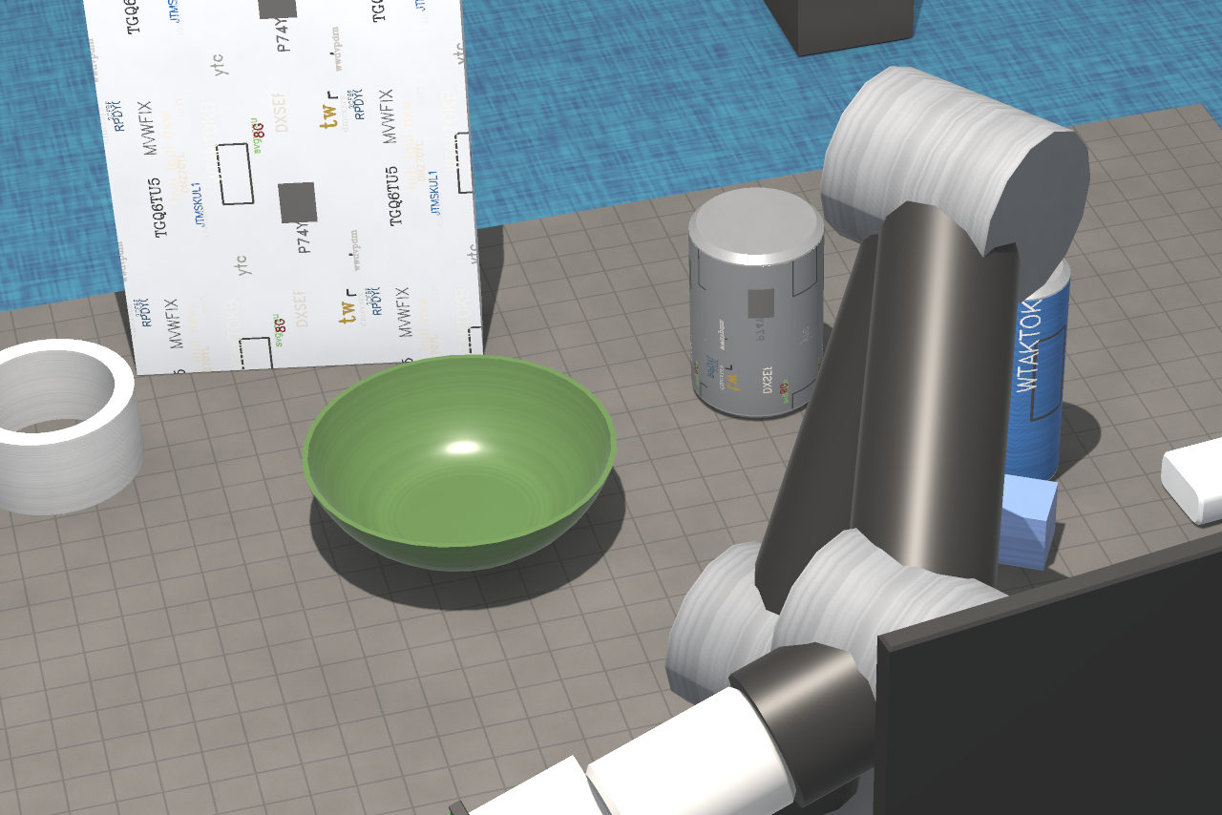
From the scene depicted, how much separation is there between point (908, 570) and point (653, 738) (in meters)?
0.124

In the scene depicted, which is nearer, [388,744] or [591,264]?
[388,744]

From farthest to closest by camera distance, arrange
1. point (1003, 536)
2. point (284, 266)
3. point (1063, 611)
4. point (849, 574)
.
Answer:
point (284, 266)
point (1003, 536)
point (849, 574)
point (1063, 611)

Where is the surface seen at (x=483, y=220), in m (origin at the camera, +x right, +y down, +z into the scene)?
(-0.125, -0.182, 3.235)

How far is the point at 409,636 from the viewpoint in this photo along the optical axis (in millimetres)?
1705

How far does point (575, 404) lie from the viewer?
179.2 centimetres

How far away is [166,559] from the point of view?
176.1 centimetres

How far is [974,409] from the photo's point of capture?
138.7 cm

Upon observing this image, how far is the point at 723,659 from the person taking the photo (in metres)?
1.496

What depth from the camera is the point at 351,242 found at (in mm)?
1845

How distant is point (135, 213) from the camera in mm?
1827

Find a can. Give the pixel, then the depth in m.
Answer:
(756, 301), 1.792 m

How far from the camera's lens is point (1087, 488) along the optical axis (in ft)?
5.859

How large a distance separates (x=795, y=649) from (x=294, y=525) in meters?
0.499

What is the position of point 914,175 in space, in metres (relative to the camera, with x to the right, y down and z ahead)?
(0.131, -0.101, 1.434)

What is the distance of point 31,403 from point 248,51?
24.3 centimetres

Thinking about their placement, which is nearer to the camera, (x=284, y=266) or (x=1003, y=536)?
(x=1003, y=536)

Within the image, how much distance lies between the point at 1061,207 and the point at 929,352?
11.0 centimetres
